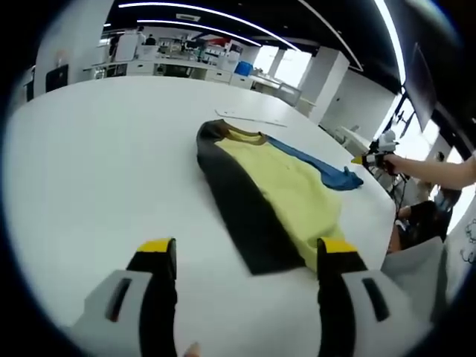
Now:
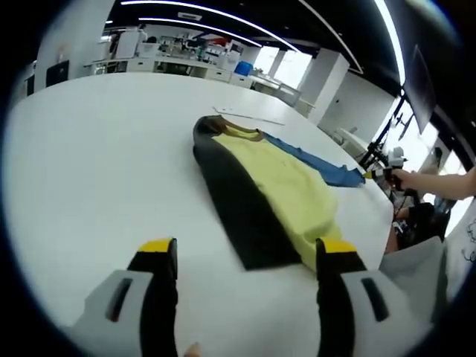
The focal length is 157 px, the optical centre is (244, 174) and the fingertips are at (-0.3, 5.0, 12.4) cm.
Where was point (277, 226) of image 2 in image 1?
[281, 231]
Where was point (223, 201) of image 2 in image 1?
[228, 208]
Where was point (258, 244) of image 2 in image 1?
[263, 249]
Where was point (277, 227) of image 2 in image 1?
[281, 232]
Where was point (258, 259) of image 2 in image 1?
[263, 264]
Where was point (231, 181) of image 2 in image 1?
[235, 186]
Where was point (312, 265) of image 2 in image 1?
[314, 266]
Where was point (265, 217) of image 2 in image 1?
[269, 223]
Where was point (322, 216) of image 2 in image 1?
[325, 220]
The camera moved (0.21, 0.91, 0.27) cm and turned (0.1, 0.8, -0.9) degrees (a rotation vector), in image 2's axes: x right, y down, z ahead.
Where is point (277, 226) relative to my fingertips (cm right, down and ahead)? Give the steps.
Same point in image 1: (281, 231)
Lens distortion: small
Corrected for the turn = (281, 231) rotated by (-0.1, -0.8, 0.9) degrees = (278, 232)
Shift in y = 232 - 226 = 6 px, too small to triangulate
Depth by eye ≈ 18.1 cm
Right of the camera ≈ 4.0 cm
Down from the camera ≈ 6.3 cm
Offset = (right, down, depth) - fingertips = (4.0, 6.3, 18.1) - (-0.3, 5.0, 12.4) = (4.3, 1.3, 5.7) cm
Between the fingers? no
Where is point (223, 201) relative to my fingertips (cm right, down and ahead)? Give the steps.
Same point in image 1: (228, 208)
Lens distortion: small
Corrected for the turn = (228, 208) rotated by (-0.1, -0.8, 0.9) degrees = (225, 208)
Shift in y = 208 - 201 = 7 px, too small to triangulate
Depth by eye ≈ 19.8 cm
Right of the camera = (x - centre x) · depth / focal length = (223 - 244) · 19.8 / 157 = -2.6 cm
Down from the camera = (y - centre y) · depth / focal length = (201 - 174) · 19.8 / 157 = 3.4 cm
Offset = (right, down, depth) - fingertips = (-2.6, 3.4, 19.8) - (-0.3, 5.0, 12.4) = (-2.3, -1.6, 7.4) cm
Between the fingers? no
